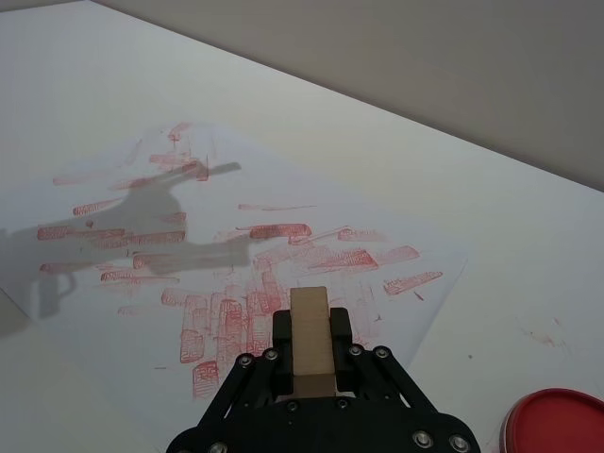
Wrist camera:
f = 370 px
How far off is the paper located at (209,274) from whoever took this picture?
I'd say 230mm.
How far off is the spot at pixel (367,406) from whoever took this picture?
I'd say 107mm.
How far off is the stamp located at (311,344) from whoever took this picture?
I'd say 152mm.
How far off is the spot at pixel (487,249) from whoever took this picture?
I'd say 259mm.
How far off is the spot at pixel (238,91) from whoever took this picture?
I'd say 414mm.
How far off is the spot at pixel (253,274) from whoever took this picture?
I'd say 232mm.
